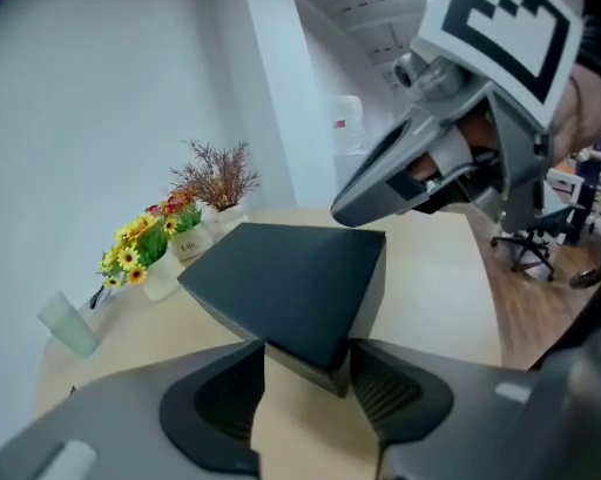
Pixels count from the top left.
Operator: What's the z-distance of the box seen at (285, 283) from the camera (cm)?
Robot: ~12.0 cm
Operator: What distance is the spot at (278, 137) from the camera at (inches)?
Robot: ~36.5 in
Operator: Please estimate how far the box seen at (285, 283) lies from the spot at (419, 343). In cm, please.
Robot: ~16.2 cm
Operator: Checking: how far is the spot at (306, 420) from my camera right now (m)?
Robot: ~0.110 m
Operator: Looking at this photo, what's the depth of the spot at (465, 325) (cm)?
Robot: ~14.4 cm
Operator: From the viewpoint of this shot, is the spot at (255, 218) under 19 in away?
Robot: No
